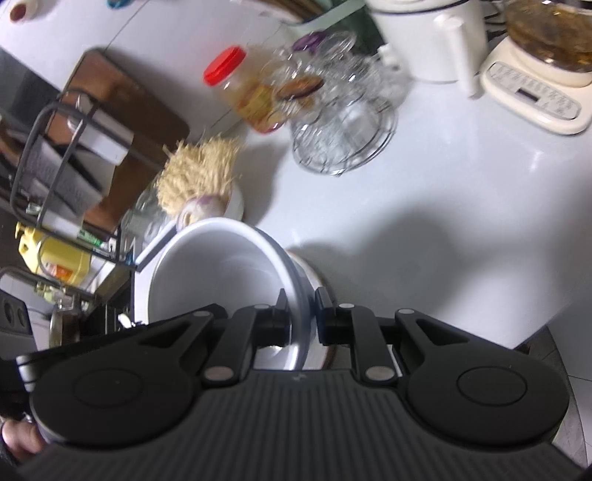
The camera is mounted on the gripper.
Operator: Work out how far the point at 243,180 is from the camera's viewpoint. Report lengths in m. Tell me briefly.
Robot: Looks like 0.482 m.
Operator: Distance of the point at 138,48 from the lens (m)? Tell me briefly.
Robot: 0.364 m, roughly.
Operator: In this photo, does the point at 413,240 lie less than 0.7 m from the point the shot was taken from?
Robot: yes
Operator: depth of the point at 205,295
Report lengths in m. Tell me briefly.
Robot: 0.175 m, roughly.
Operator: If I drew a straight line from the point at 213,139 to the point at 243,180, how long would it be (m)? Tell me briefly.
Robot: Best guess: 0.097 m.
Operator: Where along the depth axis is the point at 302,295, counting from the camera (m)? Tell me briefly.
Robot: Somewhere near 0.117 m.
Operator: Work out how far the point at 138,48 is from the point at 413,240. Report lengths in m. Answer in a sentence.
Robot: That's roughly 0.558 m.
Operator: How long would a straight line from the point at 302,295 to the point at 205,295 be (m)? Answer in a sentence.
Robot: I get 0.088 m.
